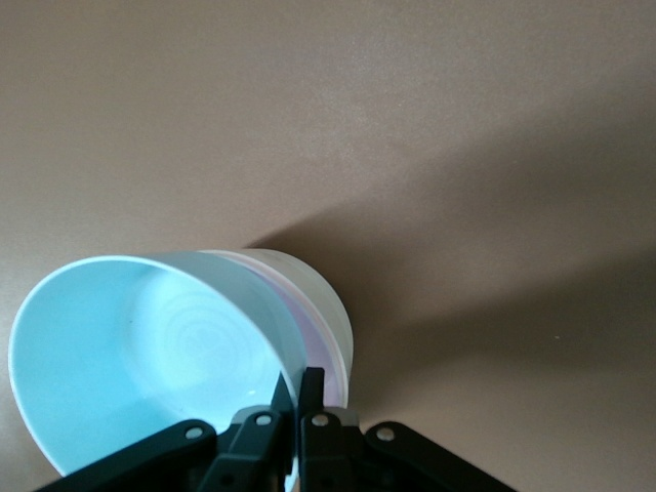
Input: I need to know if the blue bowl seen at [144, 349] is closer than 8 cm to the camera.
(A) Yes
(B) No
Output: (B)
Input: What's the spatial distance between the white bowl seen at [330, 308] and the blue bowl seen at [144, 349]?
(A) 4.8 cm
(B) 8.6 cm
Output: (B)
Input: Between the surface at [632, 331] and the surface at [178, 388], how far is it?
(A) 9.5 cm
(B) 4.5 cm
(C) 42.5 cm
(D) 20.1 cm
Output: (D)
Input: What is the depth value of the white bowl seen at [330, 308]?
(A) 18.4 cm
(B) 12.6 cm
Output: (A)
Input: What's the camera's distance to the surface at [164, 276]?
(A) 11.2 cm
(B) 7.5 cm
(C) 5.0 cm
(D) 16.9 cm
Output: (D)
